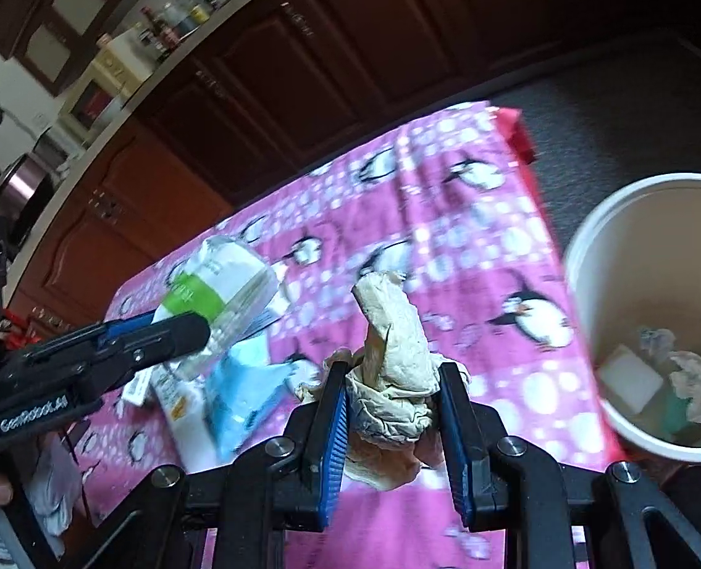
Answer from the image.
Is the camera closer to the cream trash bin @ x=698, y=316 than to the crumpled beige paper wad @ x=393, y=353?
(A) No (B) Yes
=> (A)
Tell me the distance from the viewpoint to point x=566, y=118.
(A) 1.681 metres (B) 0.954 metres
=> (B)
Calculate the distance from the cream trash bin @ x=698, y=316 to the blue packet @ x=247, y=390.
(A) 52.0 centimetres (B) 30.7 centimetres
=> (A)
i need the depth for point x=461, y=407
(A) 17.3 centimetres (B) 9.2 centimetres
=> (B)
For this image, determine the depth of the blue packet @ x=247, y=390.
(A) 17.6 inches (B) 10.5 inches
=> (B)
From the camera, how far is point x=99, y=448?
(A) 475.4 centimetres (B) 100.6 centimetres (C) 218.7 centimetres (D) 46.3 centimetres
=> (D)
